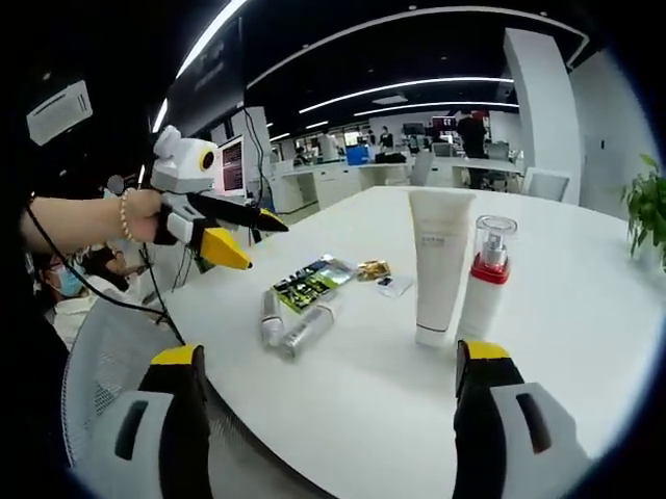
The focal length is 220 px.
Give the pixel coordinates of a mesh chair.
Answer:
[99, 364]

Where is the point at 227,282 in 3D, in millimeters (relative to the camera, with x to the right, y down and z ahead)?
(-253, 78, 497)

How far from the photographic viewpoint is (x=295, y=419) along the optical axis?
18.5cm

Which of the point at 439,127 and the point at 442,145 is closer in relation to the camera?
the point at 442,145

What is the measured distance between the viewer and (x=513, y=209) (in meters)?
0.588

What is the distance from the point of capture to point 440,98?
416.1 cm

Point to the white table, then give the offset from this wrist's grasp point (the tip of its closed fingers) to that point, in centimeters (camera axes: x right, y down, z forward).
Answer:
(364, 405), offset (2.5, 11.0, 6.2)

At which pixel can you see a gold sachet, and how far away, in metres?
(373, 271), 0.425 metres

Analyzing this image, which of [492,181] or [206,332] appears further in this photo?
[492,181]

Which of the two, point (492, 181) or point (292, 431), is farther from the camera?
point (492, 181)

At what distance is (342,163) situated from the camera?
3110 millimetres

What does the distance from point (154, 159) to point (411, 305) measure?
1.336ft

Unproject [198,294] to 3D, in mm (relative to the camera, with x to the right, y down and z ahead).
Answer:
(-323, 108, 462)

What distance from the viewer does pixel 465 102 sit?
12.849 feet

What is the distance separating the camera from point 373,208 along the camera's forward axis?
2.725 feet

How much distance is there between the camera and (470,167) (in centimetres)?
192.6

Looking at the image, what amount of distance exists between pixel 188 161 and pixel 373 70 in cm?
466.4

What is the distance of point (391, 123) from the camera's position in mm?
5098

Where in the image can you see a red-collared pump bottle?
(486, 282)

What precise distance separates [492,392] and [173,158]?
0.309 m

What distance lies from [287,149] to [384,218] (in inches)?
223.46

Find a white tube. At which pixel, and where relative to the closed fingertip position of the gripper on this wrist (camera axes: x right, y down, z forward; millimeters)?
(439, 265), offset (95, -41, 68)

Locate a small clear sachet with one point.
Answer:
(395, 284)
